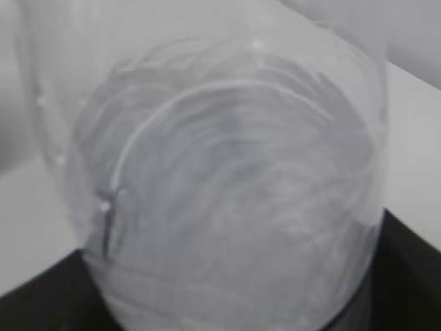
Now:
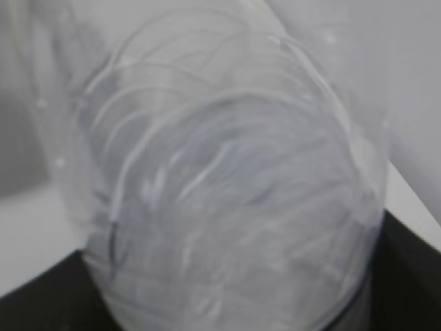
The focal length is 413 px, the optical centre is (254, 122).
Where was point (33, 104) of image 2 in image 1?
[83, 131]
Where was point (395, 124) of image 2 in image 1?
[428, 51]
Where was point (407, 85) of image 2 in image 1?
[425, 8]
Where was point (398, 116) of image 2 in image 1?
[427, 42]
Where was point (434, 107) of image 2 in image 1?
out of view
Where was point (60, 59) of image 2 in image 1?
[94, 88]
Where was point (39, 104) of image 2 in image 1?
[88, 130]
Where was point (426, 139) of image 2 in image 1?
out of view
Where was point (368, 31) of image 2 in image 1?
out of view
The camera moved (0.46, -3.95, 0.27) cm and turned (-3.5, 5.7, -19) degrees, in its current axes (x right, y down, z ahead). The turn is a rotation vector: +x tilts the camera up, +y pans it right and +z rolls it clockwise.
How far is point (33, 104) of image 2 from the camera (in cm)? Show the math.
In image 1: (83, 131)
Lens distortion: small
Without the rotation = (83, 131) rotated by (3.5, -5.7, 19) degrees = (44, 40)
Shift in y = 40 - 104 = -64 px
Pixels from centre = 40 - 122 = -82 px
Depth = (focal length · move down - pixels from centre · move ahead) / shift = (413 · (-3.95) - (-82) · 0.27) / (-64) = (-1631.35 - (-22.14)) / (-64) = -1609.21 / (-64) = 25.1 cm
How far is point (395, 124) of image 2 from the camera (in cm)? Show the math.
In image 1: (428, 51)
Lens distortion: small
Without the rotation = (428, 51) rotated by (3.5, -5.7, 19) degrees = (400, 81)
Shift in y = 81 - 124 = -43 px
Pixels from centre = 81 - 122 = -41 px
Depth = (focal length · move down - pixels from centre · move ahead) / shift = (413 · (-3.95) - (-41) · 0.27) / (-43) = (-1631.35 - (-11.07)) / (-43) = -1620.28 / (-43) = 37.7 cm
